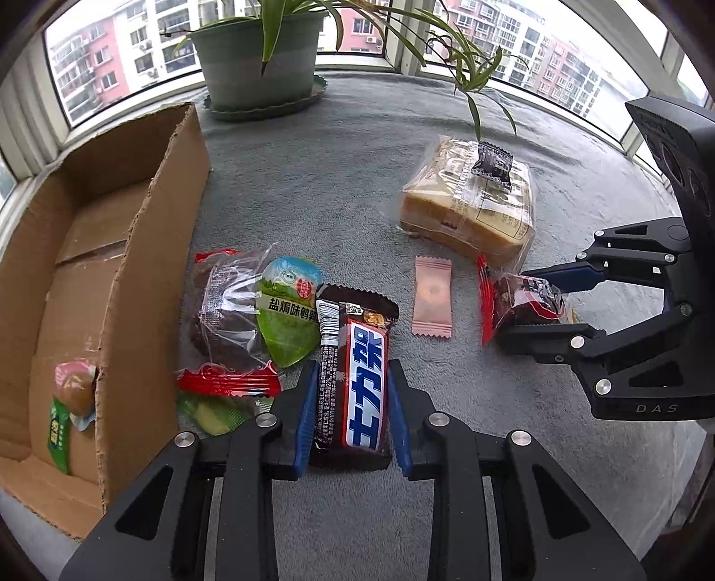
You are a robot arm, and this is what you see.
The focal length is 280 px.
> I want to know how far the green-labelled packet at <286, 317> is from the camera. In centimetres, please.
Depth: 11.7 cm.
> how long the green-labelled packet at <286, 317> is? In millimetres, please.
It measures roughly 51 mm.
